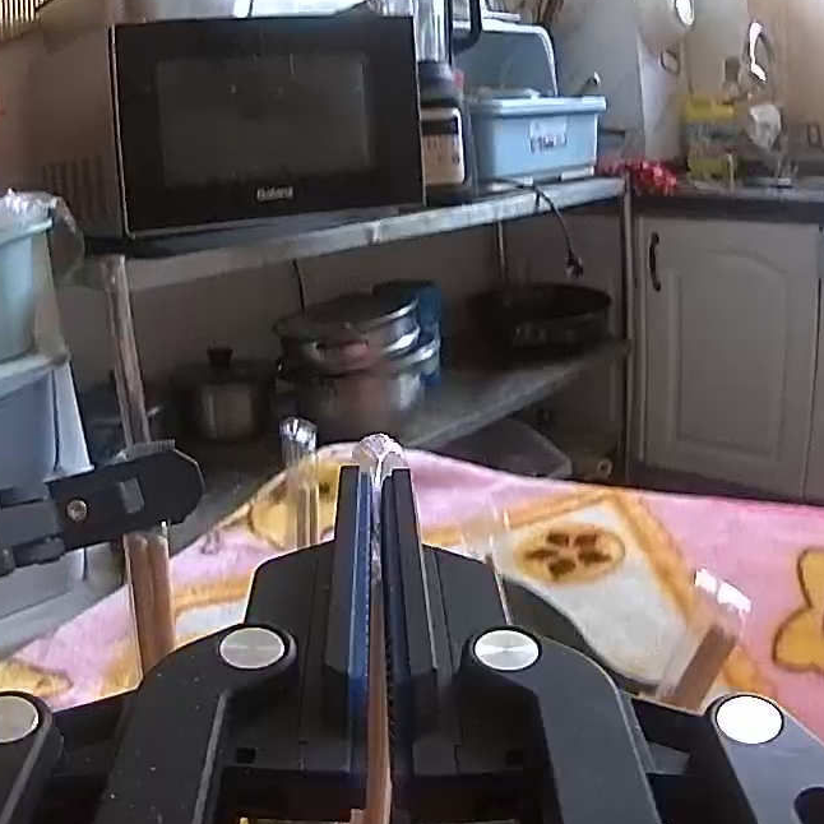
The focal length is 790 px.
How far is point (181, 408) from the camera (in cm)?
124.5
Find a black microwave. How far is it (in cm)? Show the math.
Position in the image: (163, 126)
Edges: (217, 18), (234, 222)
Apparent size = sqrt((234 - 217)^2 + (222 - 18)^2) = 205 px
True size ≈ 24.9 cm
Depth = focal length * true size / apparent size = 790 * 24.9 / 205 = 96.0 cm
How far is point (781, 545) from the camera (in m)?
0.543
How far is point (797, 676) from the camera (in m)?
0.392
